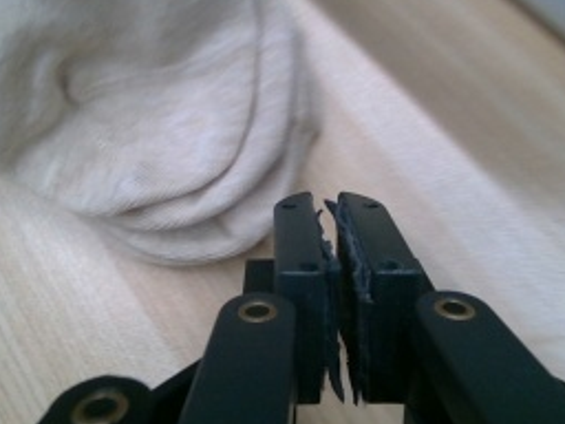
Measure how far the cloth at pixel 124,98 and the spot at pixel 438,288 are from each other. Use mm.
Around 90 mm, point to point.
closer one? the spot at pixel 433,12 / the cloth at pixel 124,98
Should be the cloth at pixel 124,98.
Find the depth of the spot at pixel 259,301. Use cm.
It's 6.4 cm away.
